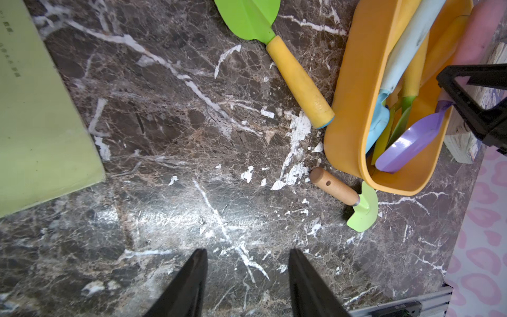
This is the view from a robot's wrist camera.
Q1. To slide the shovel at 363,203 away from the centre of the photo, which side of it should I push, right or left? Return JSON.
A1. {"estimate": "left"}

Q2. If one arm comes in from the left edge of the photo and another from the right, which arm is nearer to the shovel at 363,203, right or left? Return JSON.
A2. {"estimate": "right"}

